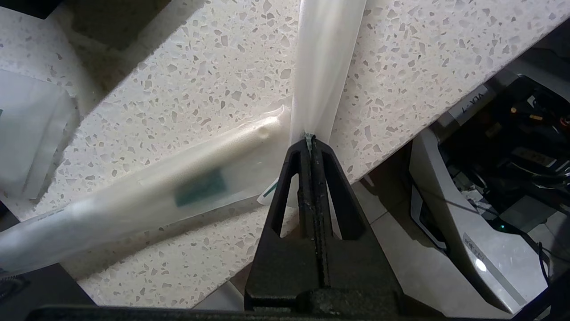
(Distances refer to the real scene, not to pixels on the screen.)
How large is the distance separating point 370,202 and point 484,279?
372 mm

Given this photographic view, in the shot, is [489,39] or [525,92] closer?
[489,39]

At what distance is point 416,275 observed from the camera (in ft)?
3.300

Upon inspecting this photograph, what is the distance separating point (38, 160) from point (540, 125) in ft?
3.046

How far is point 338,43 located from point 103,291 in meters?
0.196

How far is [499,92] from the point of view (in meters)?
0.684

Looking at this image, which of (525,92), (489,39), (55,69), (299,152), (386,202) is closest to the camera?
(299,152)

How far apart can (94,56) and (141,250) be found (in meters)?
0.111

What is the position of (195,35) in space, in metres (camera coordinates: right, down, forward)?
(-0.047, -0.067, 0.149)

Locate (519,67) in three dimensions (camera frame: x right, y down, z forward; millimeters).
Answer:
(544, -226, 669)

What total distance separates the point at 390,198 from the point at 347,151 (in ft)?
2.925

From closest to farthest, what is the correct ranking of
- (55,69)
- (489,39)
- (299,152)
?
(299,152)
(489,39)
(55,69)

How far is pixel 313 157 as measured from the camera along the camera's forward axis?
4.51 inches

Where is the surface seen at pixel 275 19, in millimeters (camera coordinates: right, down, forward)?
(-5, -72, 145)

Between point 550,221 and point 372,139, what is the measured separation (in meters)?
0.958

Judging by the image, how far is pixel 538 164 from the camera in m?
0.275

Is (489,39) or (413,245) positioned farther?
(413,245)

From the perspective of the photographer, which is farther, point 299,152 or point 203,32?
point 203,32

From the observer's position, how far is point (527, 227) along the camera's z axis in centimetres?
76.8

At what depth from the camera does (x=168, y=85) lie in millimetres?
155

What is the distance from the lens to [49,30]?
0.511ft

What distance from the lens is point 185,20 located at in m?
0.149

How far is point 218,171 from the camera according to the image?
0.505ft
